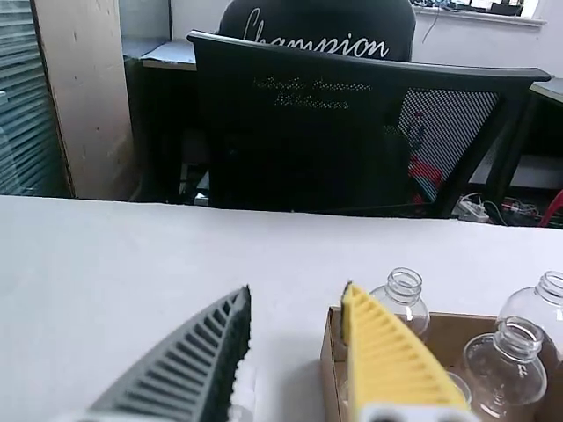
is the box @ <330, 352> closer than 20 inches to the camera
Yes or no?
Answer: yes
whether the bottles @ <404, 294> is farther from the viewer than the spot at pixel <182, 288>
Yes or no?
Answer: no
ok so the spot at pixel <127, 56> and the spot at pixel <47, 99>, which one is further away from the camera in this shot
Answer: the spot at pixel <127, 56>
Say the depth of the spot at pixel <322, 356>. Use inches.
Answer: The camera is 12.1 inches from the spot at pixel <322, 356>.
